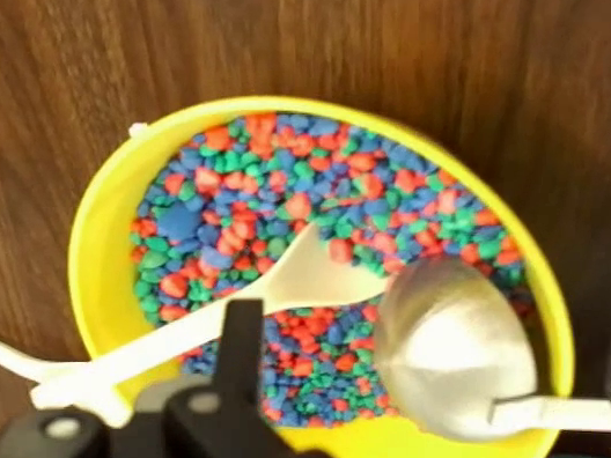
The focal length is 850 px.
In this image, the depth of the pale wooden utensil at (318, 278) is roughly 309 millimetres.
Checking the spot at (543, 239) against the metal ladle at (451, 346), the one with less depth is the metal ladle at (451, 346).
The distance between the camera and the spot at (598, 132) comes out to 286 millimetres.
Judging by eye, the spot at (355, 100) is 307 millimetres from the camera.
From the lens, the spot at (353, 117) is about 237 millimetres away.
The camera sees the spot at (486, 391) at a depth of 258 millimetres.
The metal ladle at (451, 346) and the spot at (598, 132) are 89 millimetres apart.
